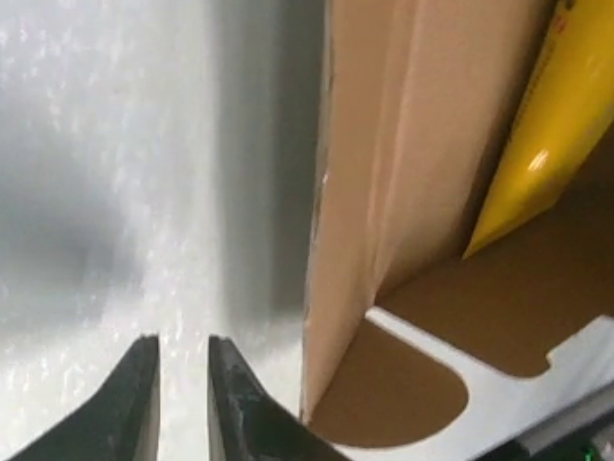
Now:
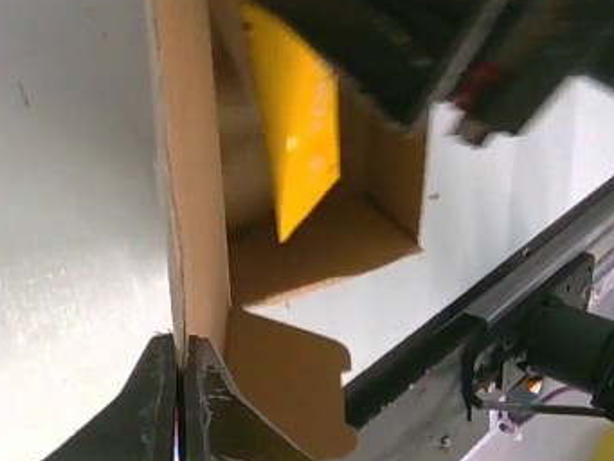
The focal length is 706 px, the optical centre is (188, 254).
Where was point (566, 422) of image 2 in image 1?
out of view
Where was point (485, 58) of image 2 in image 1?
moved
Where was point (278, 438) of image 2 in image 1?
on the gripper
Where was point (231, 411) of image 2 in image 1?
on the gripper
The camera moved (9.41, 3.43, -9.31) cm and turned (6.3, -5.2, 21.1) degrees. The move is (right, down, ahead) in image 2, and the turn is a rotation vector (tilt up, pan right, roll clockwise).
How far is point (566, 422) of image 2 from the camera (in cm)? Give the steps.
In image 1: out of view, so can't triangulate
Depth: about 73.5 cm
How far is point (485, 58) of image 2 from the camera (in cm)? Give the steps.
In image 1: it moved, so can't triangulate
Depth: about 17.6 cm
